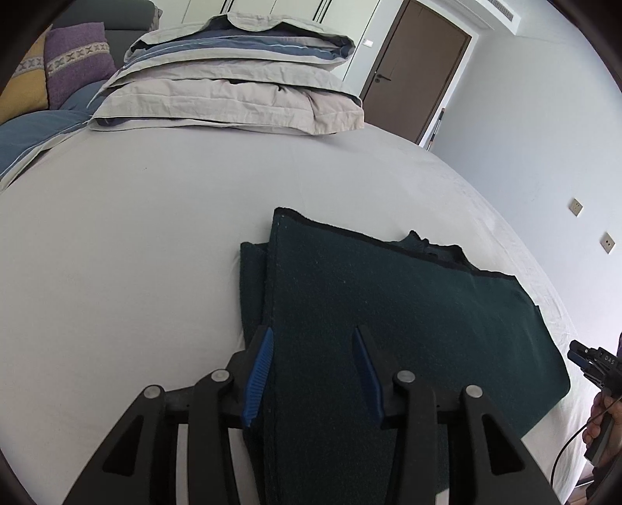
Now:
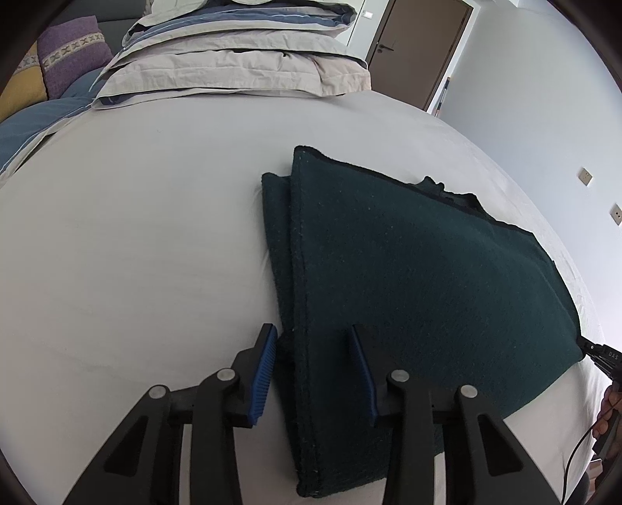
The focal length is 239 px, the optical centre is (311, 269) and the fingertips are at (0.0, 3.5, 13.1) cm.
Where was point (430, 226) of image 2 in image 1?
[406, 293]
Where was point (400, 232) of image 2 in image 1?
[374, 305]
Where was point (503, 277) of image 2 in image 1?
[478, 337]
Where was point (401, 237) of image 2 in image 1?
[374, 310]
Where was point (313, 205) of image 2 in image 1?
[287, 280]
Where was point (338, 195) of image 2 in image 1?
[314, 266]
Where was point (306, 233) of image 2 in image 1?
[278, 313]
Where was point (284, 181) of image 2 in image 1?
[262, 252]
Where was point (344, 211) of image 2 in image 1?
[318, 286]
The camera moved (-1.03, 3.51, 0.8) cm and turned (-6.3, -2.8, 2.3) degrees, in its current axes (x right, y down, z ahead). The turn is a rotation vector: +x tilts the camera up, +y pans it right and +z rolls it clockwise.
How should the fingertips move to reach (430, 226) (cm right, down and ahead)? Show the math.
Match in image 1: (406, 293)
Lens distortion: too large to triangulate
Estimated depth: about 19.7 cm
Right of the camera: about 10.9 cm
Down from the camera: about -3.9 cm
From the fingertips = (right, down, depth) - fingertips = (10.9, -3.9, 19.7) - (0.0, 3.5, 13.1) = (10.9, -7.4, 6.6) cm
Between the fingers? no
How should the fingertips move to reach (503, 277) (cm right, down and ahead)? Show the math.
Match in image 1: (478, 337)
Lens distortion: too large to triangulate
Estimated depth: about 19.0 cm
Right of the camera: about 20.2 cm
Down from the camera: about 0.8 cm
From the fingertips = (right, down, depth) - fingertips = (20.2, 0.8, 19.0) - (0.0, 3.5, 13.1) = (20.2, -2.7, 5.9) cm
Between the fingers? no
